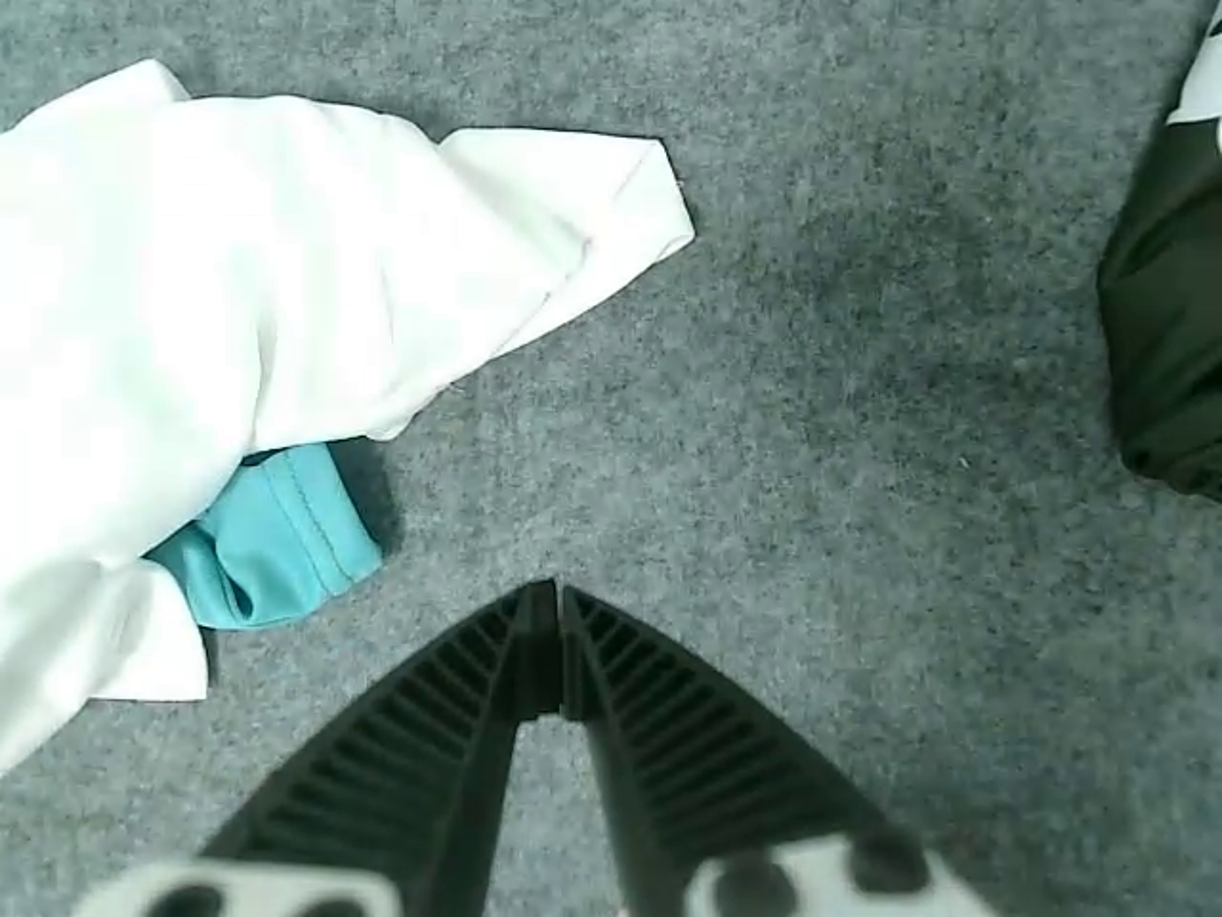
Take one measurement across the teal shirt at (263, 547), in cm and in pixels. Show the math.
Actual span ~ 4.2 cm
Edges: (227, 486), (305, 616)
Span in the image = sqrt((305 - 227)**2 + (616 - 486)**2) = 152 px
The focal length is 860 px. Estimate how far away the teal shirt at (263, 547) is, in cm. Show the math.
Distance = focal length * actual span / span in the image = 860 * 4.2 / 152 = 23.8 cm
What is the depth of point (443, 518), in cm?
25.5
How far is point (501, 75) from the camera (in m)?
0.25
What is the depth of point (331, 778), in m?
0.09
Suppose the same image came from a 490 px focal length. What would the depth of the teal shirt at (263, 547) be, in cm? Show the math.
Distance = focal length * actual span / span in the image = 490 * 4.2 / 152 = 13.5 cm
